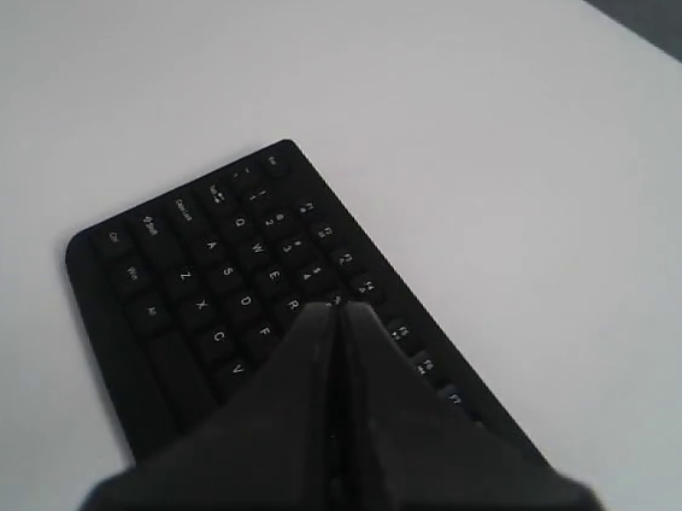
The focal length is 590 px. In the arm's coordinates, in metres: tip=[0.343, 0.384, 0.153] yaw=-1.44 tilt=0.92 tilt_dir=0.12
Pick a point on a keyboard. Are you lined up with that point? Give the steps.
Keyboard: pixel (193, 282)
Spot straight below the gripper: (316, 492)
Gap right in the picture ≈ -0.064 m
Gap up in the picture ≈ 0.091 m
Picture right, in the arm's axes = (cos(yaw), sin(yaw)) = (cos(-1.44), sin(-1.44)) = (0.130, -0.991)
Picture up, in the arm's axes = (-sin(yaw), cos(yaw)) = (0.991, 0.130)
Move = gap right × picture right + gap up × picture up = -0.064 × (0.130, -0.991) + 0.091 × (0.991, 0.130) = (0.082, 0.075) m
Goal = tip + move = (0.343, 0.384) + (0.082, 0.075) = (0.425, 0.459) m
Length of the move = √(0.082² + 0.075²) = 0.111 m
Lined up (within 0.02 m)? 0.111 ≥ 0.02, so no
